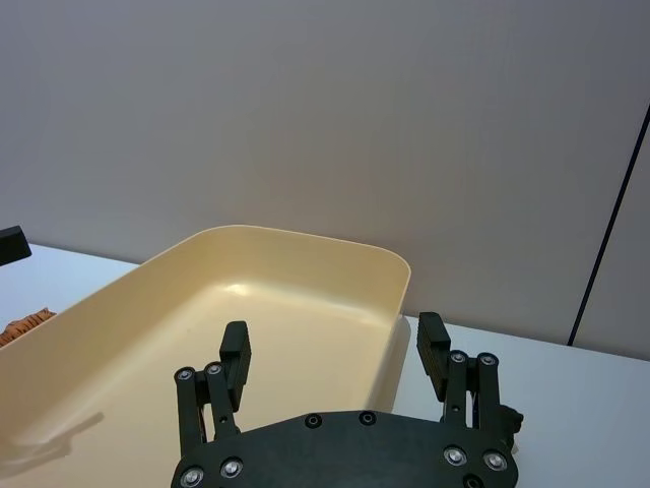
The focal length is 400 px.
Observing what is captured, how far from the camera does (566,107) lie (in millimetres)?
321

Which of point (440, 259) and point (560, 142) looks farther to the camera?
point (440, 259)

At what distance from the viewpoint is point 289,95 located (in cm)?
38.9

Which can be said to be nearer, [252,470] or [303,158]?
[252,470]

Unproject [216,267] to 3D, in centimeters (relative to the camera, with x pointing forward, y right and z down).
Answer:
(47.4, -12.7, 2.8)

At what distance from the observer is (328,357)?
384mm

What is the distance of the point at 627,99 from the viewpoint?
1.002 feet

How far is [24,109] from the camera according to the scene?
0.50 m

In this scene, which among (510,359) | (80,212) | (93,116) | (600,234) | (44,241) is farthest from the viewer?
(44,241)

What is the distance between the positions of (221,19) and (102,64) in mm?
162

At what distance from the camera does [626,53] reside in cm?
29.4

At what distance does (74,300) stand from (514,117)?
513 millimetres

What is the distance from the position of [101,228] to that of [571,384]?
589mm

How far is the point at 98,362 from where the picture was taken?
347 mm

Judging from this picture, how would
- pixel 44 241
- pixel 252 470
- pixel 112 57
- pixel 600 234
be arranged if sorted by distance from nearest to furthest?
pixel 252 470, pixel 600 234, pixel 112 57, pixel 44 241

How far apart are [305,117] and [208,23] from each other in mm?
128

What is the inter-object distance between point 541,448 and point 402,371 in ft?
0.40

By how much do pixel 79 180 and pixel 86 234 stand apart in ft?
0.27

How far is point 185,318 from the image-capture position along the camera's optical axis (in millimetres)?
431

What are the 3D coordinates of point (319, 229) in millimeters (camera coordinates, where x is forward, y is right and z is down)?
(448, -5, -17)

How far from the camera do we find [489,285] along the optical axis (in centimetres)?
40.9

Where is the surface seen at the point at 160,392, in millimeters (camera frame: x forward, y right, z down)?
(345, -141, 129)
